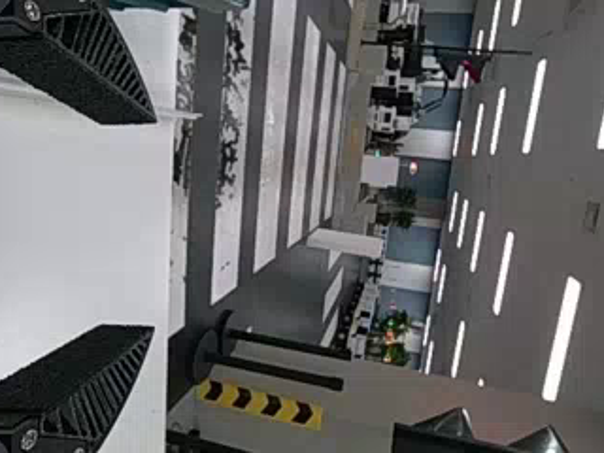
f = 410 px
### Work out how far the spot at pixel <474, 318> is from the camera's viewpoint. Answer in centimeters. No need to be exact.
743

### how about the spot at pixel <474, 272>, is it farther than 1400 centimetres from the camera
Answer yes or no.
No

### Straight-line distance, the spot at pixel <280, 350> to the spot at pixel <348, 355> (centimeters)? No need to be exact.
62

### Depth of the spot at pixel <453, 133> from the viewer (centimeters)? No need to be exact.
1317

